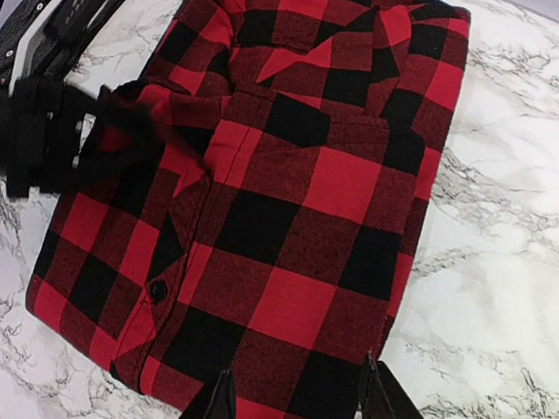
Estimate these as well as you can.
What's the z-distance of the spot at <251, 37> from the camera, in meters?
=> Estimated at 0.278 m.
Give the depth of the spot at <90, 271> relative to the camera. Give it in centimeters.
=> 22.0 cm.
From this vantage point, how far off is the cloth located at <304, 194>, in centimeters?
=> The depth is 21.0 cm.
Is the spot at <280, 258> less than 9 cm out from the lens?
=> no
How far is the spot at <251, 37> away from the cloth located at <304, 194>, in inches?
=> About 6.4 in, straight-line.
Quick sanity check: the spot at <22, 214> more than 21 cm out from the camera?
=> yes
